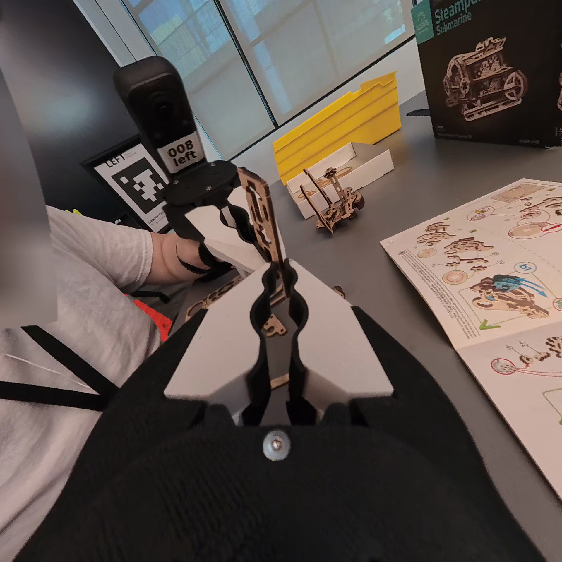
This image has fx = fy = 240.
Of point (545, 128) and point (315, 326), the camera is farther from point (545, 128).
The direct distance between point (503, 179) and point (407, 115) works out to 17.3 in.
The distance from point (545, 128) to point (539, 450) is 11.8 in.
The z-distance from the camera to point (407, 115) is 22.2 in.
Measured from the camera, point (369, 61) is 92.5 in away.
From point (329, 62) to point (369, 61) it is 15.6 in.
